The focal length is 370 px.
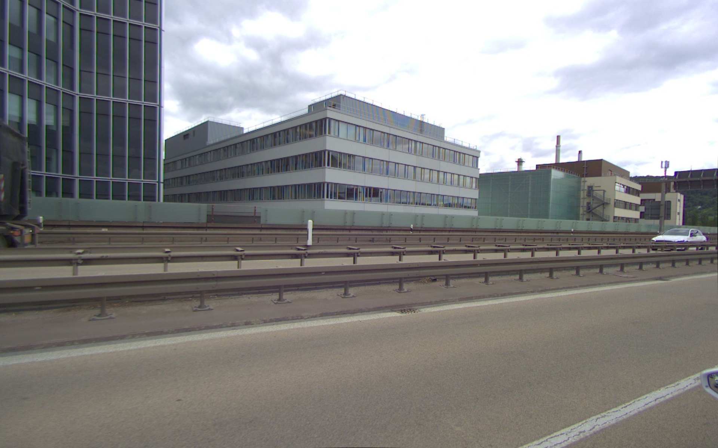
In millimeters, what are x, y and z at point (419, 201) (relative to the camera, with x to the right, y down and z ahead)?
(8873, -3760, 56367)

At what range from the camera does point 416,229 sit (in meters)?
27.8

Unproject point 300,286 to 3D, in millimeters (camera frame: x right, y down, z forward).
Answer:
(-1249, 1168, 7511)

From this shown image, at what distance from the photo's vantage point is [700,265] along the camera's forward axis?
14.3 meters

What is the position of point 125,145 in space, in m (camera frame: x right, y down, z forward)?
(-26.22, -8.64, 40.83)

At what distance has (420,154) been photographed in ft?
184

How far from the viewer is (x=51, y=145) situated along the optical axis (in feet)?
34.2

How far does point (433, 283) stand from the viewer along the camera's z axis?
865 centimetres

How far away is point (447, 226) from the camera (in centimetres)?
2923

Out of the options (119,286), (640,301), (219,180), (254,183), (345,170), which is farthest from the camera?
(219,180)

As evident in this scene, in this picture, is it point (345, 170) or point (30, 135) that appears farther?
point (345, 170)

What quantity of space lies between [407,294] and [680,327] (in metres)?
4.38

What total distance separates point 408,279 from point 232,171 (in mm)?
58240

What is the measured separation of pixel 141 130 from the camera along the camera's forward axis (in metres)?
41.4

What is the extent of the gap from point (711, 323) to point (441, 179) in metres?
55.6

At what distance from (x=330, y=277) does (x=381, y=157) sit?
4467 centimetres

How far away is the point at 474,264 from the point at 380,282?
2.28 meters

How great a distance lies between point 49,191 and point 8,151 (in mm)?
1297

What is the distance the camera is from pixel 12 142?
32.7 ft

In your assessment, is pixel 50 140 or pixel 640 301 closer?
pixel 640 301

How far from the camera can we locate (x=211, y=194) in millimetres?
67942

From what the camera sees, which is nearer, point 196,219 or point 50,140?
point 50,140

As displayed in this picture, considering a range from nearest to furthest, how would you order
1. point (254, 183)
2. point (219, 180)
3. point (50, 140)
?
point (50, 140)
point (254, 183)
point (219, 180)
